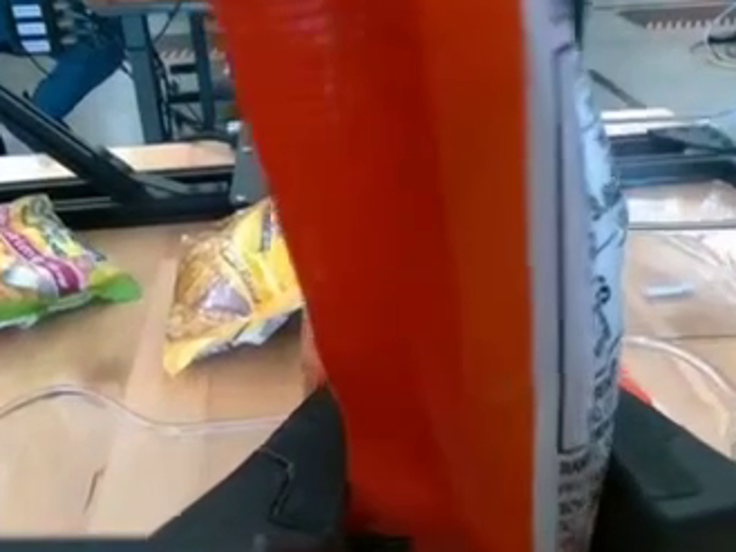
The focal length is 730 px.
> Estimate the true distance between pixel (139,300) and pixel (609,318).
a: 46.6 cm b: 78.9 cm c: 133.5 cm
a
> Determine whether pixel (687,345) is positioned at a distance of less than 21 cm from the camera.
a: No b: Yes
a
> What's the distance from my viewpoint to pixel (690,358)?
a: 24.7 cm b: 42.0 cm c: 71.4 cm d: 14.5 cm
b
